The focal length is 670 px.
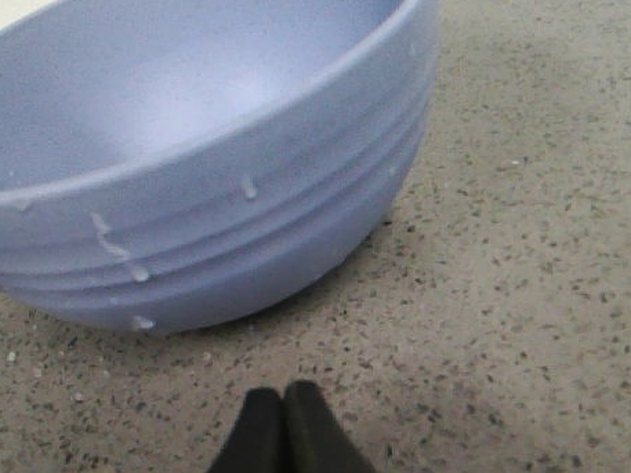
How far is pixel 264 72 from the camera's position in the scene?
244mm

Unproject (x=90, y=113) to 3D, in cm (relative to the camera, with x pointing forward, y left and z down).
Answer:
(23.7, 8.0, -4.3)

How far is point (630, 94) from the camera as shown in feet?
0.76

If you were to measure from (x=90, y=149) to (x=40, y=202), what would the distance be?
0.12 m

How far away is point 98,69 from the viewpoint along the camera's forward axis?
23.9cm

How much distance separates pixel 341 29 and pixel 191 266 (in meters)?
0.12

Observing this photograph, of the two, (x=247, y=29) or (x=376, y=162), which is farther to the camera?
(x=247, y=29)

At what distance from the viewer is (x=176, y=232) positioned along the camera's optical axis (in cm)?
12.7

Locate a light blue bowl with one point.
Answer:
(185,135)

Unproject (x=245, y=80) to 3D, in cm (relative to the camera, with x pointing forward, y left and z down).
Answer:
(24.9, 2.6, -5.7)

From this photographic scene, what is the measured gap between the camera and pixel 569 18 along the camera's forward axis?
28.8 cm

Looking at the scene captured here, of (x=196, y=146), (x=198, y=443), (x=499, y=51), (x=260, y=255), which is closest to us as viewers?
(x=196, y=146)

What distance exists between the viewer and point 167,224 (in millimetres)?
125

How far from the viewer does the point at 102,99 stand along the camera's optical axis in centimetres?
24.0

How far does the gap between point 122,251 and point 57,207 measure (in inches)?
0.58

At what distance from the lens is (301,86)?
12.2 cm

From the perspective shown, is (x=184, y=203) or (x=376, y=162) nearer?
(x=184, y=203)

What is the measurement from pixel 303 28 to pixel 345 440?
17.0 centimetres
